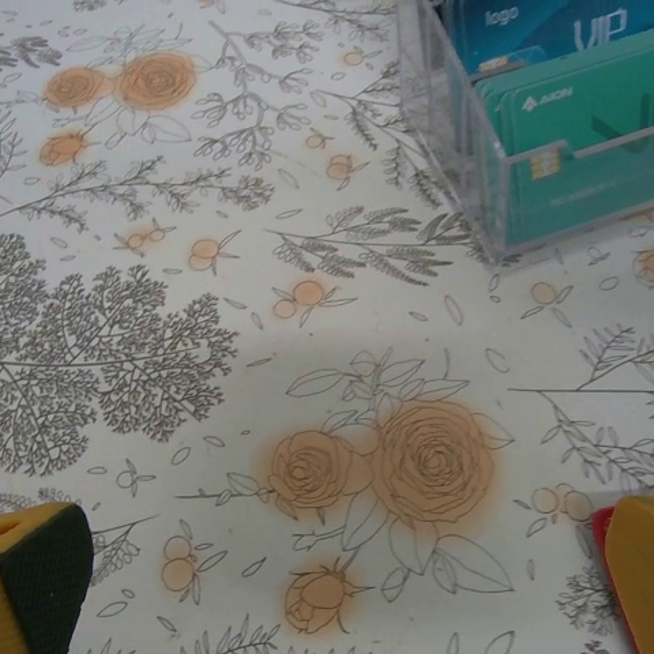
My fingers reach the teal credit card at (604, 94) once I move 90 millimetres to the right, 66 millimetres up and 133 millimetres forward.
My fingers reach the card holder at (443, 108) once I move 37 millimetres to the right, 60 millimetres up and 150 millimetres forward.
